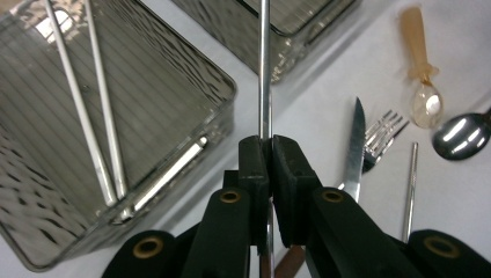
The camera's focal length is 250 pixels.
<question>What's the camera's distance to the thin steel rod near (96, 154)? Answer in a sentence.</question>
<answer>The thin steel rod near (96, 154) sits about 21.9 cm away.</answer>
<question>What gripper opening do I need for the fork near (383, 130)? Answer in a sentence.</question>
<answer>My estimate is 2.4 cm.</answer>
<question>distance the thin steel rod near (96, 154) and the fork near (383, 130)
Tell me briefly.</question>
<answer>26.3 cm or so.</answer>
